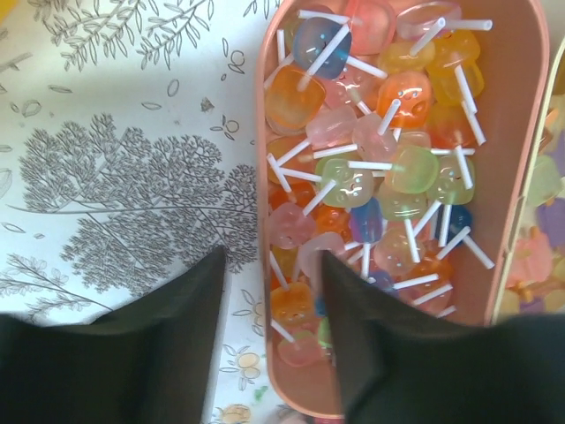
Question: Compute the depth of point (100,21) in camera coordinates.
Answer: 0.136 metres

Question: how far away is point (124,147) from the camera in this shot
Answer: 0.154 metres

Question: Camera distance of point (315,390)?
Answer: 0.175 metres

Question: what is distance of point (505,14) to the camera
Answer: 0.124 metres

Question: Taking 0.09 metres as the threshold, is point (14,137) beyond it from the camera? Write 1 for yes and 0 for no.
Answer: 1

